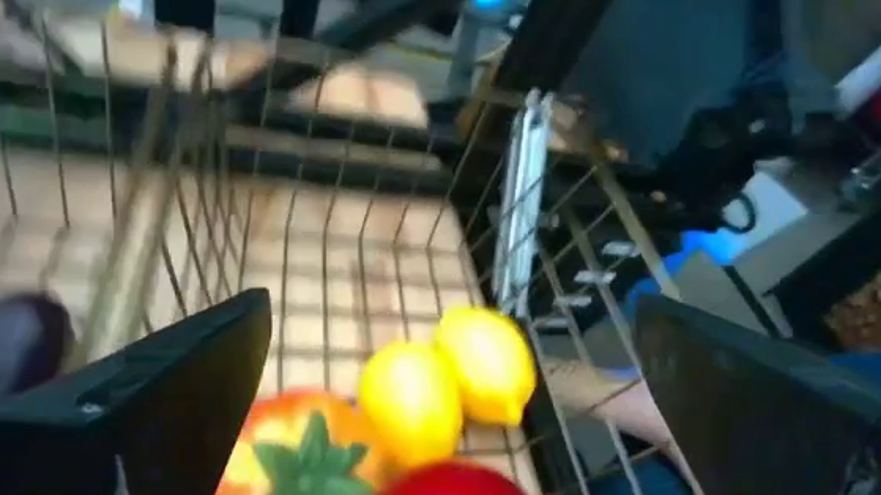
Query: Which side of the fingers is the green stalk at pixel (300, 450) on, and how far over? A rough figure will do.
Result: 2in left.
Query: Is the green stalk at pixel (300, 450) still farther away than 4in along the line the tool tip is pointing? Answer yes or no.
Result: No.
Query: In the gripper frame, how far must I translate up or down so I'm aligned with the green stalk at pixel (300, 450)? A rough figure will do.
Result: 3in down.
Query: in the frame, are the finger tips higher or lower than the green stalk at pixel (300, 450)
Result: Higher.
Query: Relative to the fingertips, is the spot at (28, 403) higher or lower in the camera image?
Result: Lower.
